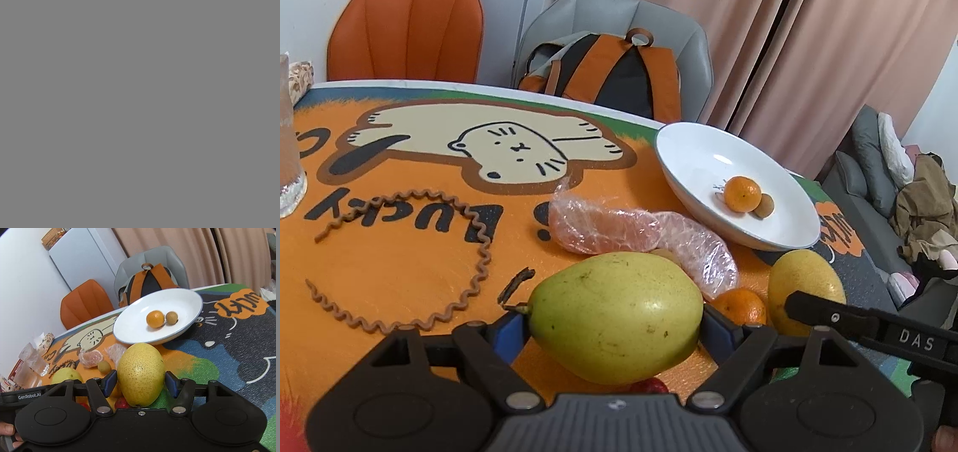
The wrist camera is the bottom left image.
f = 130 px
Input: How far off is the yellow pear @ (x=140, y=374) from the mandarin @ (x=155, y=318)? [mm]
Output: Straight line: 161 mm.
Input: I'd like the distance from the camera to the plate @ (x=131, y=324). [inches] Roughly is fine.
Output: It's roughly 12 in from the lens.
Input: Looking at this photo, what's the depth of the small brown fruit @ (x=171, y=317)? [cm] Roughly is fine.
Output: It's 25 cm away.
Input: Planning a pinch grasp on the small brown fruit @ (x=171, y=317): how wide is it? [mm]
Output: My estimate is 25 mm.
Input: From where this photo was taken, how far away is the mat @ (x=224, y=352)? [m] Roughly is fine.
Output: Its depth is about 0.17 m.
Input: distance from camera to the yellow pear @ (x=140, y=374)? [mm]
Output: It's roughly 118 mm from the lens.
